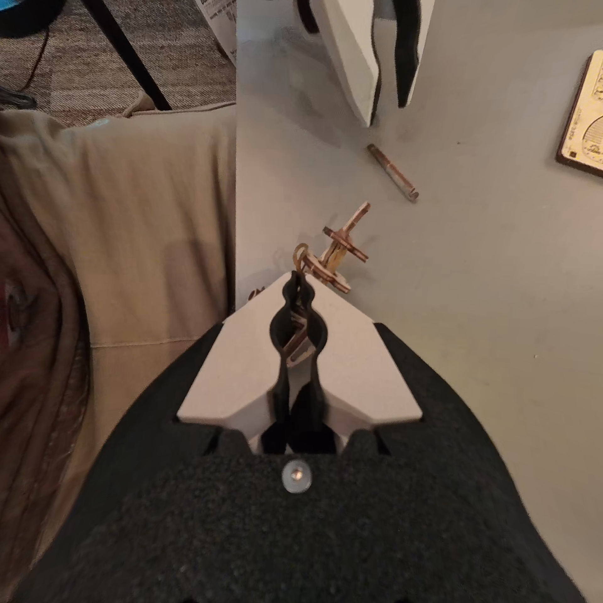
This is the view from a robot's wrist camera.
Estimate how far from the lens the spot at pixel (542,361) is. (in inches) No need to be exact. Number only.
7
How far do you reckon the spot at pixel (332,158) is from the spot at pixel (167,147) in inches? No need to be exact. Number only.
7
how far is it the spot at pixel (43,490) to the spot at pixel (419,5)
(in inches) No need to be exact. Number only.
17
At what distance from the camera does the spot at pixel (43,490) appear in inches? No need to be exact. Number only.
9
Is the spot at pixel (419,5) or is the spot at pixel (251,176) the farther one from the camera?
spot at pixel (251,176)
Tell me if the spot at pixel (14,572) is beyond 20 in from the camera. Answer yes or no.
No.
